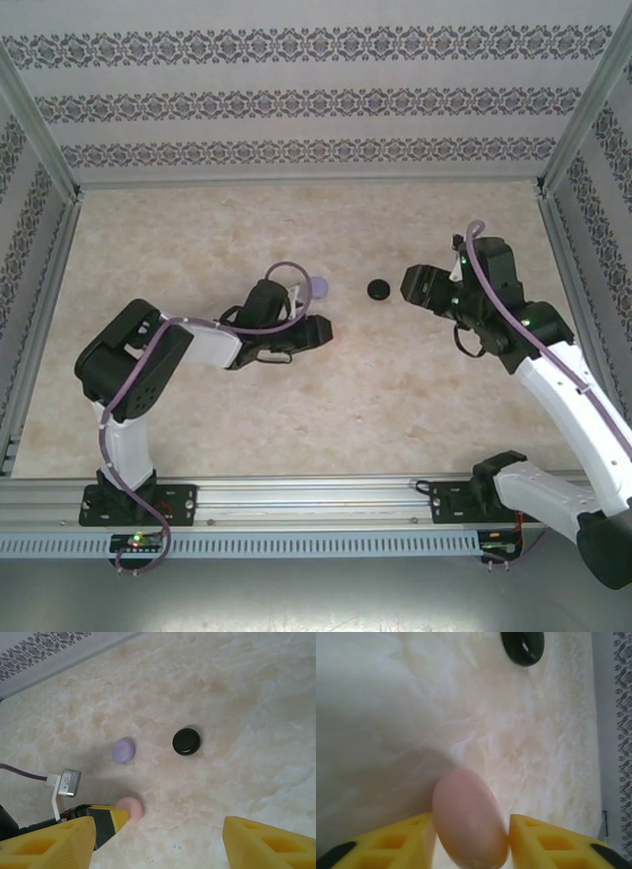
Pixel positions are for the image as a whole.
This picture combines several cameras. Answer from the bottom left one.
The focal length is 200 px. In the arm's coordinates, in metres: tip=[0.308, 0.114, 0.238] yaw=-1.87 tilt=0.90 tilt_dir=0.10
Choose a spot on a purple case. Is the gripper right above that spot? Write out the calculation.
Purple case: pixel (123, 751)
Spot straight below the gripper: (226, 823)
Error right in the image: about -0.173 m
Error up in the image: about 0.135 m
Image right, in the arm's axes = (cos(yaw), sin(yaw)) = (cos(-1.87), sin(-1.87)) = (-0.295, -0.956)
Image up, in the arm's axes = (-sin(yaw), cos(yaw)) = (0.956, -0.295)
Move = error right * image right + error up * image up = -0.173 * (-0.295, -0.956) + 0.135 * (0.956, -0.295) = (0.180, 0.126) m
Goal = tip + move = (0.308, 0.114) + (0.180, 0.126) = (0.488, 0.240) m
Length of the move = sqrt(0.180^2 + 0.126^2) = 0.220 m
Lined up (within 0.02 m)? 0.220 >= 0.02, so no
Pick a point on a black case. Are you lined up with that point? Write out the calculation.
Black case: pixel (187, 741)
Spot straight below the gripper: (226, 823)
Error right in the image: about -0.044 m
Error up in the image: about 0.133 m
Image right, in the arm's axes = (cos(yaw), sin(yaw)) = (cos(-1.87), sin(-1.87)) = (-0.295, -0.956)
Image up, in the arm's axes = (-sin(yaw), cos(yaw)) = (0.956, -0.295)
Move = error right * image right + error up * image up = -0.044 * (-0.295, -0.956) + 0.133 * (0.956, -0.295) = (0.140, 0.003) m
Goal = tip + move = (0.308, 0.114) + (0.140, 0.003) = (0.448, 0.117) m
Length of the move = sqrt(0.140^2 + 0.003^2) = 0.140 m
Lined up (within 0.02 m)? 0.140 >= 0.02, so no
